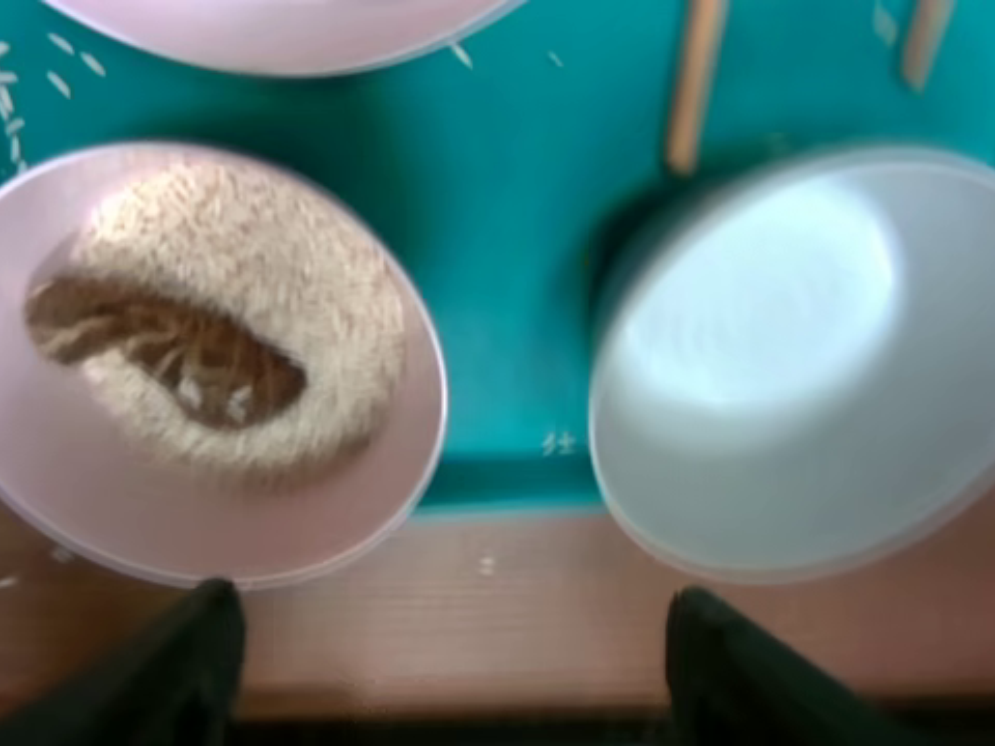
### Toward the white bowl at (836,345) in the image: is the tray at (490,156) moved up or down?
down

### Tell me whether the tray at (490,156) is left or right of the white bowl at (836,345) in the image.
left

